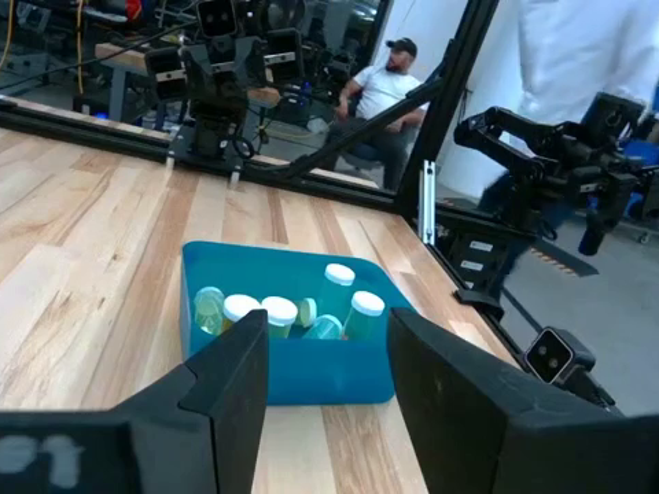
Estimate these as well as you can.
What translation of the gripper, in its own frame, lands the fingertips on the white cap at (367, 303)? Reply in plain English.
Go 0.051 m right, 0.113 m down and 0.240 m forward.
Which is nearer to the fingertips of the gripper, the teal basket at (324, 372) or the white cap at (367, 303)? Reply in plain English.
It's the teal basket that's closer.
